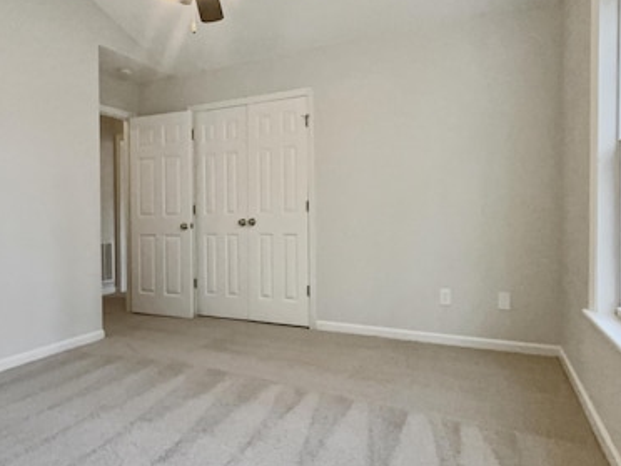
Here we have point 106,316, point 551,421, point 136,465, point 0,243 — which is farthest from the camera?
point 106,316

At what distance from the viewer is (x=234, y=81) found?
3952 millimetres

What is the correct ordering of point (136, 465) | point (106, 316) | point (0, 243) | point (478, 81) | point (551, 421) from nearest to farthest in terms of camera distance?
point (136, 465) < point (551, 421) < point (0, 243) < point (478, 81) < point (106, 316)

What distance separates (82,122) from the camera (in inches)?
126

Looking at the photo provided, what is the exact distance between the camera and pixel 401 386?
2.58m

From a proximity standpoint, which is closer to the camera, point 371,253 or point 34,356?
point 34,356

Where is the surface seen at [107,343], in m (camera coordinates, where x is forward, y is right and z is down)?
(3.28, -1.61, 0.86)

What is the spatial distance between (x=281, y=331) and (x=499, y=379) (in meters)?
1.69

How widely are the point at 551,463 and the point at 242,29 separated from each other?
346cm

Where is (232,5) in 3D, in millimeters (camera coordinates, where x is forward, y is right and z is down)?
(3278, -626, -1788)

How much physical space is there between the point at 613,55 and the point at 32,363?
375 centimetres

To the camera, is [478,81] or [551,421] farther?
[478,81]

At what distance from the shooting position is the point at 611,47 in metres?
2.03

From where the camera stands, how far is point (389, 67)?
135 inches

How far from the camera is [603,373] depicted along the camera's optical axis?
196 cm

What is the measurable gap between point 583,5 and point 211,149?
9.72ft

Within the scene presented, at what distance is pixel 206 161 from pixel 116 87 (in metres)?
1.23

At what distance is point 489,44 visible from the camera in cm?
318

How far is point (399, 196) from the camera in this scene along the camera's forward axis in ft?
11.4

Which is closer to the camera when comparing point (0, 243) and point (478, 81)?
point (0, 243)

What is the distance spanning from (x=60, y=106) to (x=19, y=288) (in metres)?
1.35

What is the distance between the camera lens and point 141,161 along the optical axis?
14.0 ft

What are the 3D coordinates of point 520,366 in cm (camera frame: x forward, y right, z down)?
(295, 133, 85)
